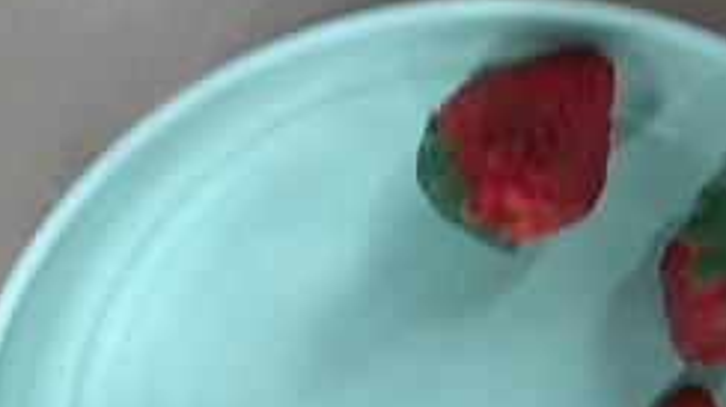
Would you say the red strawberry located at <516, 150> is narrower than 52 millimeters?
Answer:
yes
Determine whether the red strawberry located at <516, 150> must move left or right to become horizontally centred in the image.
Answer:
left
